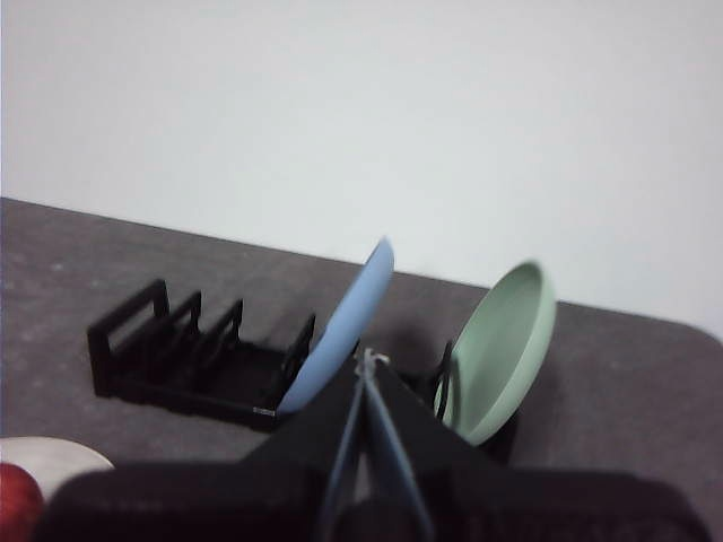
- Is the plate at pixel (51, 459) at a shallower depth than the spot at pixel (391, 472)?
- no
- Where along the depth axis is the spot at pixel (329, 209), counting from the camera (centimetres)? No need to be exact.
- Estimated at 84 cm.
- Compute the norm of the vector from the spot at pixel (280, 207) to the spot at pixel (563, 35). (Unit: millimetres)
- That's roughly 487 mm.
